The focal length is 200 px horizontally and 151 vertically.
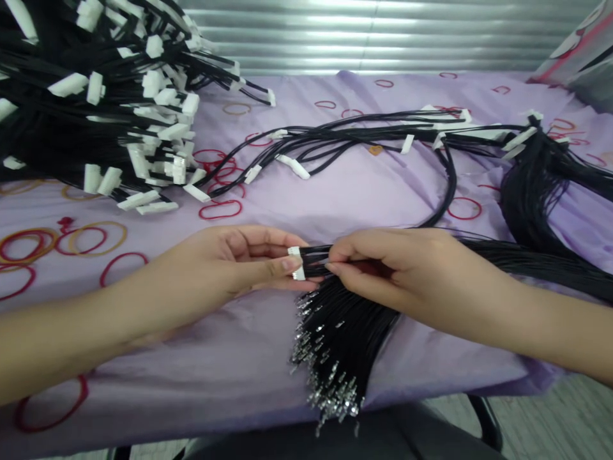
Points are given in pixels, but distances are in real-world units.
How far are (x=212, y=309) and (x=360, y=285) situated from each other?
0.085 meters

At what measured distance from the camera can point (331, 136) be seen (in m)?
0.272

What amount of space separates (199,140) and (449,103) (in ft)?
1.357

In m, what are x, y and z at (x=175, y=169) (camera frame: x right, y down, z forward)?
(-0.125, -0.077, 0.188)

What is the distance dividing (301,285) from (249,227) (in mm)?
67

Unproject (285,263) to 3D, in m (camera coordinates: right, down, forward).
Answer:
(-0.014, 0.030, 0.138)

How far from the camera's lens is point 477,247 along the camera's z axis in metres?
0.182

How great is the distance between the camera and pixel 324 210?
20.3 cm

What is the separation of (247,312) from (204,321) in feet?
0.099

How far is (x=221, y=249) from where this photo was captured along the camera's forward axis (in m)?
0.124

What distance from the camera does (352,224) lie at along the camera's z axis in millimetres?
195

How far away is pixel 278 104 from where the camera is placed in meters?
0.317

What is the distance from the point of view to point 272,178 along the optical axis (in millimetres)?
227

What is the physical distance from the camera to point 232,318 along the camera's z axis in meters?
0.144

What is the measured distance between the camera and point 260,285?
149mm

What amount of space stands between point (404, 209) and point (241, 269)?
0.589 ft

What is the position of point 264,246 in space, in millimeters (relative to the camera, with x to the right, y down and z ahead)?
(-33, 17, 158)

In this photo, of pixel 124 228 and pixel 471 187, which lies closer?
pixel 124 228

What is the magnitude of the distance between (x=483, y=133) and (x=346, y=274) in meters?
0.316
